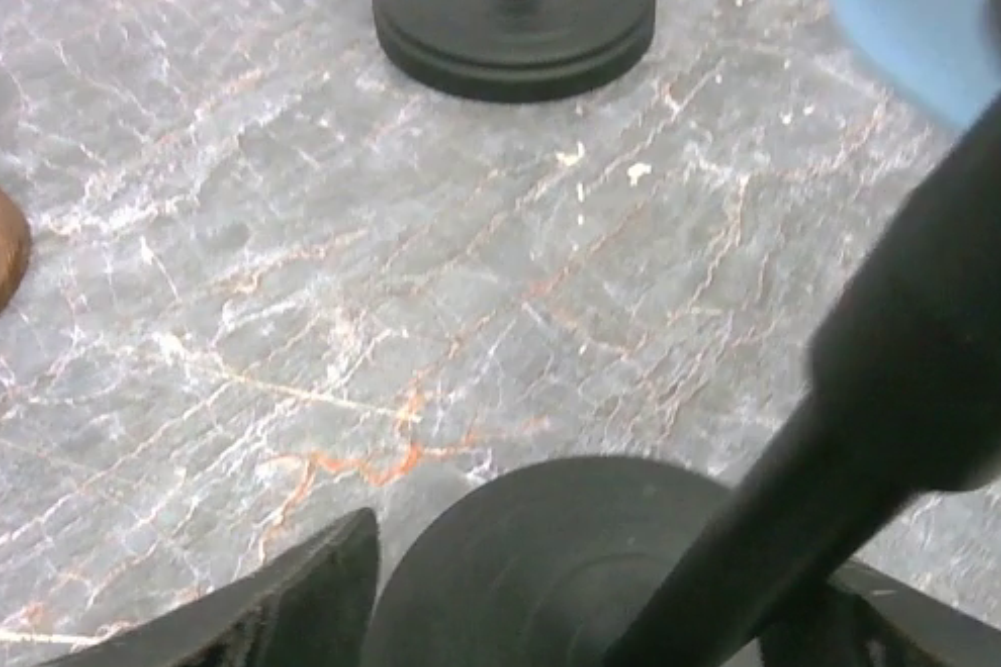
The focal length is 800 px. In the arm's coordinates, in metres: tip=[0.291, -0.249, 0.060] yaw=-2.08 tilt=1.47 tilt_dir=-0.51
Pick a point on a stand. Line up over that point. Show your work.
Stand: pixel (506, 21)
Going straight down, the gripper lands at: (563, 595)
Gap right in the image ≈ -0.023 m
Gap up in the image ≈ 0.221 m
Image right, in the arm's axes = (cos(yaw), sin(yaw)) = (cos(-2.08), sin(-2.08)) = (-0.487, -0.873)
Image up, in the arm's axes = (-sin(yaw), cos(yaw)) = (0.873, -0.487)
Move = gap right × image right + gap up × image up = -0.023 × (-0.487, -0.873) + 0.221 × (0.873, -0.487) = (0.204, -0.088) m
Goal = tip + move = (0.291, -0.249) + (0.204, -0.088) = (0.495, -0.337) m
Distance to move = √(0.204² + (-0.088)²) = 0.222 m
Already lined up (within 0.02 m)? 0.222 ≥ 0.02, so no
